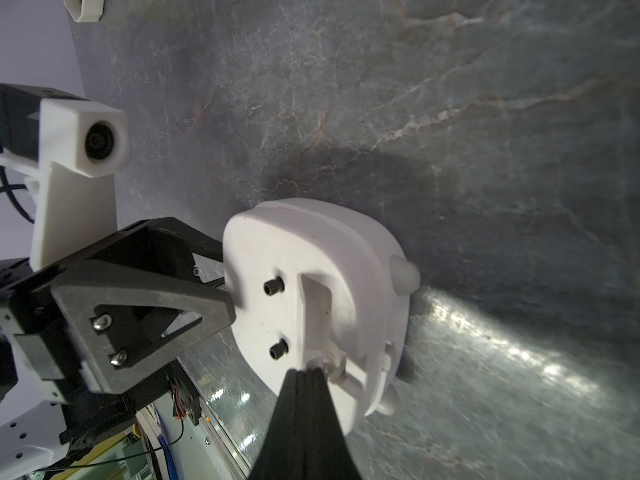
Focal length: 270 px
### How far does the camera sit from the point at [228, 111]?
Estimated at 17.2 cm.

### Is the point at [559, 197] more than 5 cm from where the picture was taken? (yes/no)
Yes

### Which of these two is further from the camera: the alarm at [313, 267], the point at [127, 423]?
The point at [127, 423], I'd say.

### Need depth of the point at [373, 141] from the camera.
I'd say 11.3 cm.

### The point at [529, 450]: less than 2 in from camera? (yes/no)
No

